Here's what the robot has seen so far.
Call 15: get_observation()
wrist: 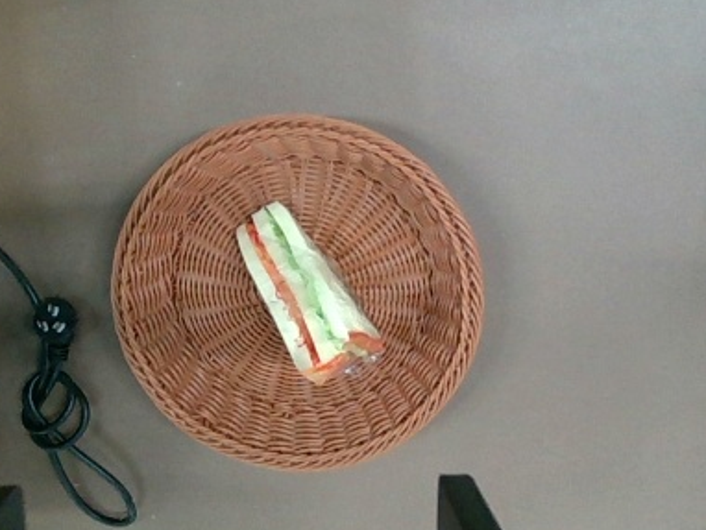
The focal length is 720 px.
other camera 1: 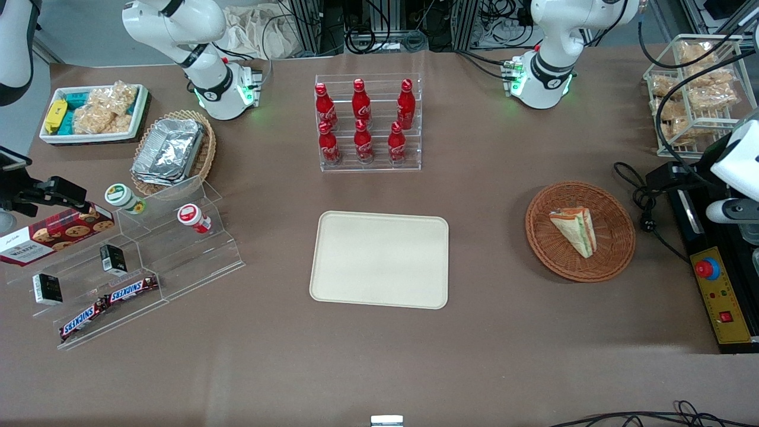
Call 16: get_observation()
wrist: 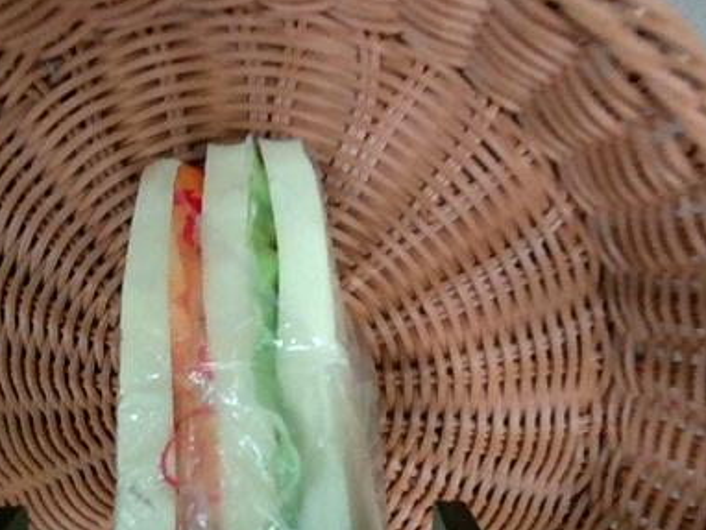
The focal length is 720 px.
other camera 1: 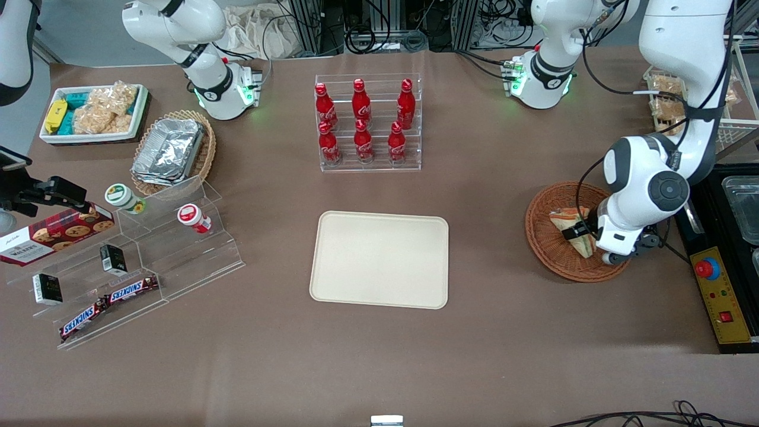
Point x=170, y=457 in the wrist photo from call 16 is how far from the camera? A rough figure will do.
Roughly 143mm.

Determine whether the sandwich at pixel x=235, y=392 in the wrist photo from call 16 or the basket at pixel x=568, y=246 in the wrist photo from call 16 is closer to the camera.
The sandwich.

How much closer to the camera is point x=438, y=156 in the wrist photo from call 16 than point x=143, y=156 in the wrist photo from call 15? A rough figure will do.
393mm.

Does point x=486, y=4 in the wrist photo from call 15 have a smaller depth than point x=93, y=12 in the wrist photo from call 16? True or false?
False.

